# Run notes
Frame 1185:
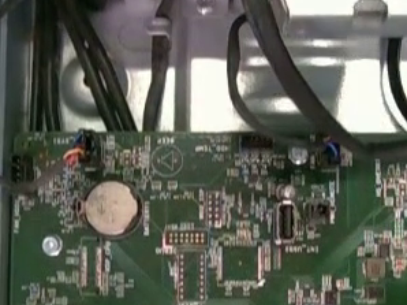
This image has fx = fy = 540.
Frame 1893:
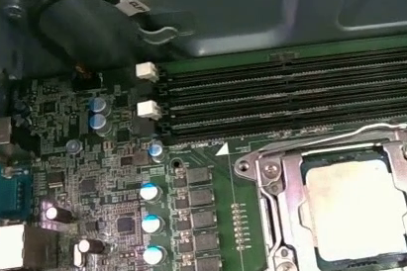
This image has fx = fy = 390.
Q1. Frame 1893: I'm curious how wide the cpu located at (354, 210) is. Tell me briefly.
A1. A gripper closing on the cpu located at (354, 210) needs an opening of about 45 mm.

